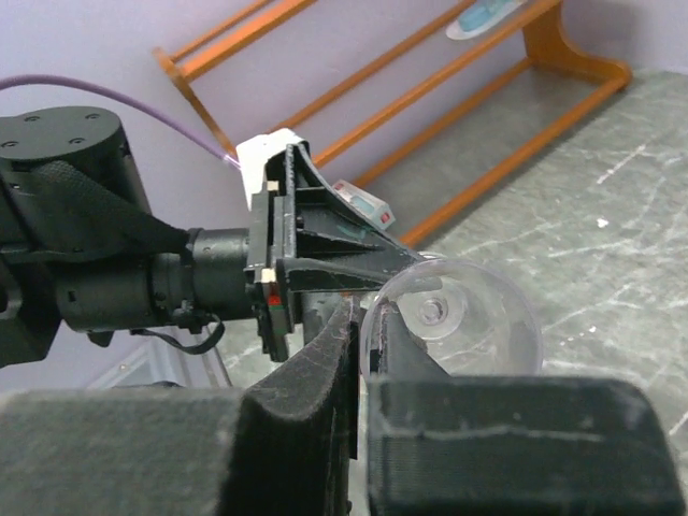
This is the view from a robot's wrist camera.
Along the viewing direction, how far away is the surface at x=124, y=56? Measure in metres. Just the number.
0.528
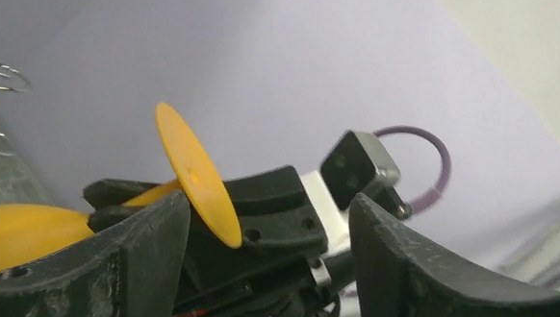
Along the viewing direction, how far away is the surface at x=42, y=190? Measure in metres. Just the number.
0.870
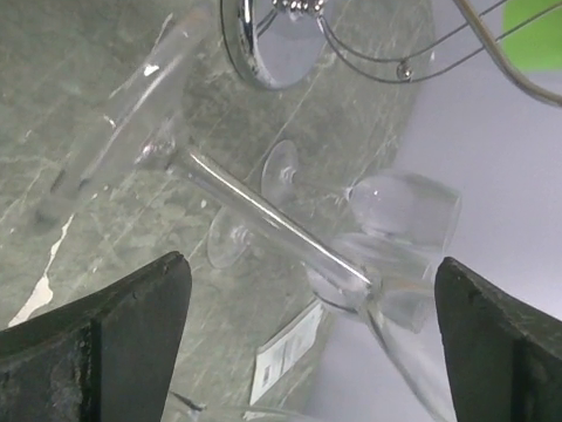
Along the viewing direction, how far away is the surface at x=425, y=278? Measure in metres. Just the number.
0.367
